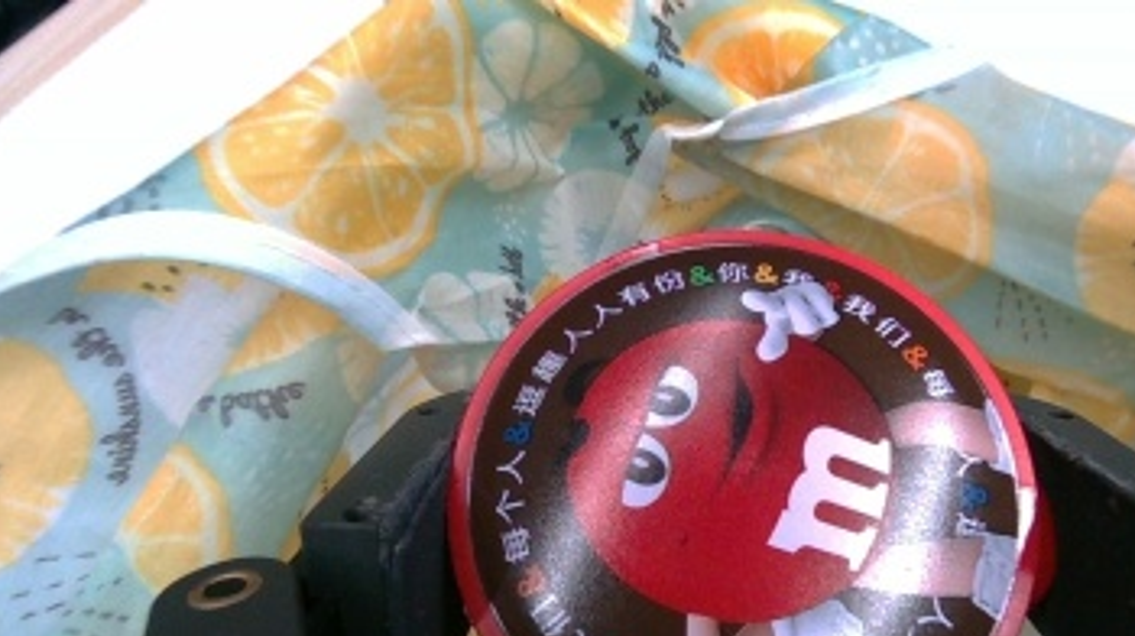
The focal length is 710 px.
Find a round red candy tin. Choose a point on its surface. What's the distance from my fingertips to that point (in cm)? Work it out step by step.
Where the fingertips would meet: pixel (731, 436), depth ≈ 11.4 cm
Round red candy tin: pixel (740, 520), depth ≈ 7.1 cm
Forward = object depth - fingertip depth = 7.1 - 11.4 = -4.3 cm
Right of the fingertips ≈ -0.3 cm
Down from the fingertips ≈ 0.6 cm
Distance = √(forward² + right² + down²) = √((-4.3)² + (-0.3)² + 0.6²) = 4.4 cm
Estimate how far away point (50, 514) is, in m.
0.120
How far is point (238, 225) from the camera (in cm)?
10.1
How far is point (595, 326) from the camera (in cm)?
7.8
